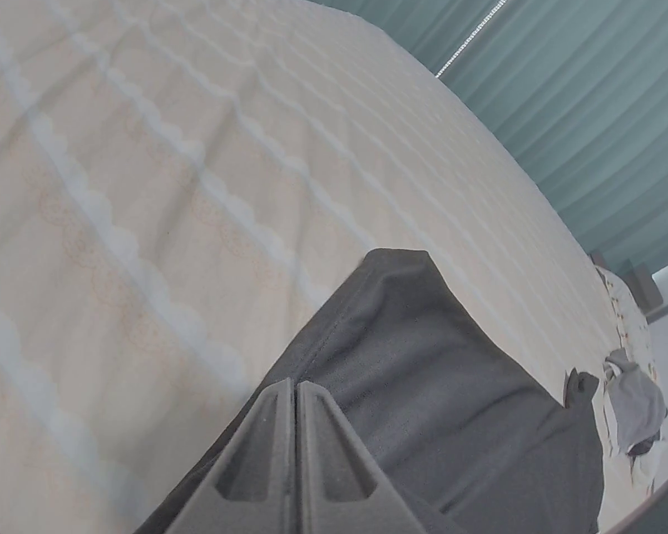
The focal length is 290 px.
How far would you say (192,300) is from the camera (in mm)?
143

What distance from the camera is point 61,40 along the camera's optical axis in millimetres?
141

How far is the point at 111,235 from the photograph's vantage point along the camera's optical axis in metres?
0.13

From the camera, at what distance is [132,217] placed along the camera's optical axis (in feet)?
0.45

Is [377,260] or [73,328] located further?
[377,260]

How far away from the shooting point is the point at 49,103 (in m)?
0.12

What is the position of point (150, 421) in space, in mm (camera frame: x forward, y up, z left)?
(107, -73, 80)

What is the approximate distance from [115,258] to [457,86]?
65.42 inches

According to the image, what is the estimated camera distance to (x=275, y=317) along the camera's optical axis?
168 mm

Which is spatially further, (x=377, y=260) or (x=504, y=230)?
(x=504, y=230)

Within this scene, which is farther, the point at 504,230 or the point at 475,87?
the point at 475,87

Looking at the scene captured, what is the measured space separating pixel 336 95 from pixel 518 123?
1.39 meters

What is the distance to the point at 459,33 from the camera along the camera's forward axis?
112.2cm

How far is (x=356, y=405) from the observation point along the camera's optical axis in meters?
0.16

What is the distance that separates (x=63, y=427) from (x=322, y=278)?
0.559ft

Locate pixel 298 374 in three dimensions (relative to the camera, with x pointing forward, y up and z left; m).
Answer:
(0.151, -0.058, 0.018)

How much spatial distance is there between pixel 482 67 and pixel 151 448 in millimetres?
1726

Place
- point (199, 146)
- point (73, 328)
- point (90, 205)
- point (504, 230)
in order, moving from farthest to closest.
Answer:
point (504, 230)
point (199, 146)
point (90, 205)
point (73, 328)

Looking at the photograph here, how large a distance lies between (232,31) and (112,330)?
41.3 centimetres

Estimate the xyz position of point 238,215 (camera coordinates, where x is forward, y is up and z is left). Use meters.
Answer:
(0.183, 0.034, 0.063)

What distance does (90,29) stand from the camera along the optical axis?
6.48 inches

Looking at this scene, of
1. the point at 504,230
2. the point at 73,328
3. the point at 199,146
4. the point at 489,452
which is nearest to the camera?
the point at 73,328

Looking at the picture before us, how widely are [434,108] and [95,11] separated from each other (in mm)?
695
